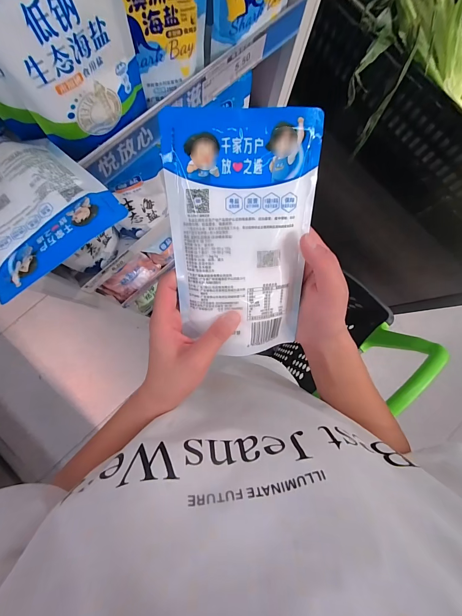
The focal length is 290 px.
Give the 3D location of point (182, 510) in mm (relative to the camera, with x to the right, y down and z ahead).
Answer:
(-30, 126, 179)

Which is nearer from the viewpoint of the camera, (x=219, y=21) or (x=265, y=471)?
(x=265, y=471)

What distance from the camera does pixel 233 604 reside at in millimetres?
141

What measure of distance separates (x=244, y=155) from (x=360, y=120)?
0.572 m

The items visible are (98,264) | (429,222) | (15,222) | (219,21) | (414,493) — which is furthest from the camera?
(429,222)

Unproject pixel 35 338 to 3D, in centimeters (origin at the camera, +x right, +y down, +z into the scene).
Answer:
(-90.4, 14.1, 132.3)

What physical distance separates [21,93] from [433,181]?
0.689 metres

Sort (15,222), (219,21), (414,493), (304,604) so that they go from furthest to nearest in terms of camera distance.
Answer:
(219,21)
(15,222)
(414,493)
(304,604)

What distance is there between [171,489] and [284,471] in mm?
78

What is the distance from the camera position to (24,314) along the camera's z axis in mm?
1300

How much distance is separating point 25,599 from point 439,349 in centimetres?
65.8

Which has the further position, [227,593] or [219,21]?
[219,21]

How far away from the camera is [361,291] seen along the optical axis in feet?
2.708

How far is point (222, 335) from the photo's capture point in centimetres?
24.8

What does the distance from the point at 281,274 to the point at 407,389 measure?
0.473 metres

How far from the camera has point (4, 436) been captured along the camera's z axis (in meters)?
1.150

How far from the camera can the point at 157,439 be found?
22.2 cm

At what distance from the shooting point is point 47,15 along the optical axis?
0.656 feet

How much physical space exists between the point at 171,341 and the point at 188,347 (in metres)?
0.015

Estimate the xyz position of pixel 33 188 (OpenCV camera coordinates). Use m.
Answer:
(-0.174, -0.105, 0.253)

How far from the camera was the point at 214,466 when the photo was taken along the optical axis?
0.206 m

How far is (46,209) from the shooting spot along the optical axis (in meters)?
0.241

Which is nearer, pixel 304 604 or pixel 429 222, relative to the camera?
pixel 304 604
